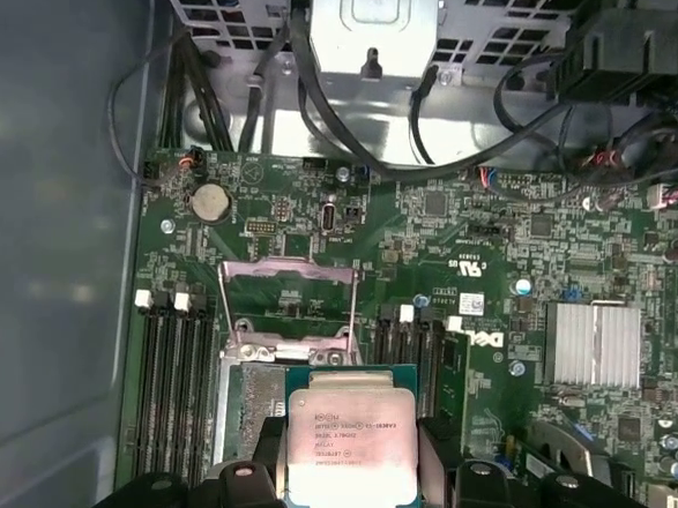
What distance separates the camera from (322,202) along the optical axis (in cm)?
25.3

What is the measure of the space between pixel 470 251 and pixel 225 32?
17.9 cm

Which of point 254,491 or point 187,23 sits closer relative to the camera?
point 254,491

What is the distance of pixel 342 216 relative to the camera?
0.252 m

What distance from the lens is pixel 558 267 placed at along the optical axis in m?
0.251

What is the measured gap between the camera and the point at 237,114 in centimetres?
27.3

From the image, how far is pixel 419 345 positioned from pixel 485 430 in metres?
0.057

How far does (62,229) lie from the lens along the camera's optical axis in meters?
0.185

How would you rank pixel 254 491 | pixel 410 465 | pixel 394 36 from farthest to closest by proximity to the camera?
pixel 394 36 → pixel 410 465 → pixel 254 491

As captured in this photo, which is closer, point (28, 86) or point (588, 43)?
point (28, 86)

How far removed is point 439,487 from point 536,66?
0.240 meters

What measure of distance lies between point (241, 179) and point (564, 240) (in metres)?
0.180

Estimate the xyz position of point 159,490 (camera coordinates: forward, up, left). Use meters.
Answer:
(0.101, -0.054, 0.041)

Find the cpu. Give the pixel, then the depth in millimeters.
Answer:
(351, 446), 149 millimeters

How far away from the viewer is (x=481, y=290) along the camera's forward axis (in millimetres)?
250

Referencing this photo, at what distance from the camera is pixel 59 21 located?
17.1cm

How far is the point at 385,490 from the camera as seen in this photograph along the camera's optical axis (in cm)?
14.8

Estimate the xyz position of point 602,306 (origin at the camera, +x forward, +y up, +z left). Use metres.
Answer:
(0.243, -0.028, -0.138)
